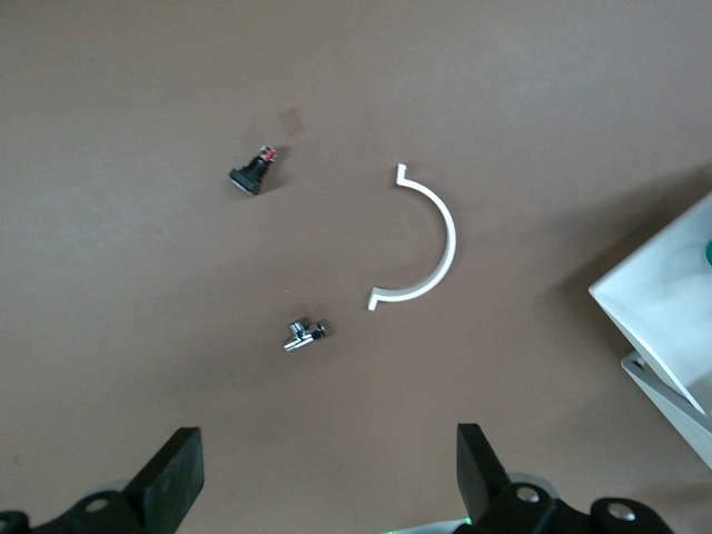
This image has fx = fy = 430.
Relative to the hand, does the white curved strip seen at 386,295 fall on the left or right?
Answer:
Looks like right.
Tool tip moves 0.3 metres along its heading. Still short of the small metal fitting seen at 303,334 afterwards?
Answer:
Yep
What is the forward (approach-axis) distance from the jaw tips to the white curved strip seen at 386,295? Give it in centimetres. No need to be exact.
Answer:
About 41 centimetres along the axis.
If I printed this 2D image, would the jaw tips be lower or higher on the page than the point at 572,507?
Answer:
The jaw tips are higher in the 2D image.
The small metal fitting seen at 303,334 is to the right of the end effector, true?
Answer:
Nope
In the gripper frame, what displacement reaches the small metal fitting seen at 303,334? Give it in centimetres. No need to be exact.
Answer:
It's 7 centimetres left, 6 centimetres down and 42 centimetres forward in the gripper's frame.
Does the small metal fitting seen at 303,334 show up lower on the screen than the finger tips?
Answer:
Nope.
